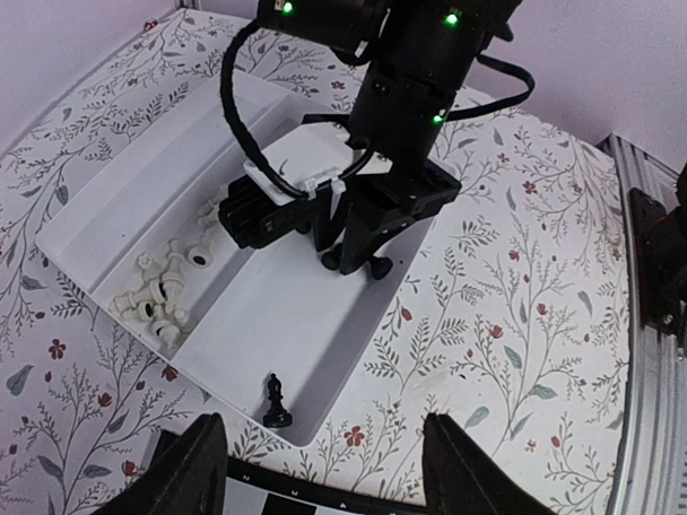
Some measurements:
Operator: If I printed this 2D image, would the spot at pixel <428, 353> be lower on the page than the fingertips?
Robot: no
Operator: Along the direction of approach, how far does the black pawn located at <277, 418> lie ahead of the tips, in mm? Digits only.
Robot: 93
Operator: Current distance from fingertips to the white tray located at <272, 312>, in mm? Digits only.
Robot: 191
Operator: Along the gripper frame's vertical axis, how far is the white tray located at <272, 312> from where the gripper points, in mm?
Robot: down 83
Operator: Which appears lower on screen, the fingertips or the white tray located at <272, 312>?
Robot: the fingertips
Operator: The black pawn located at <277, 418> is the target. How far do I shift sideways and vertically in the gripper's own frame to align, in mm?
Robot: left 30, then down 114
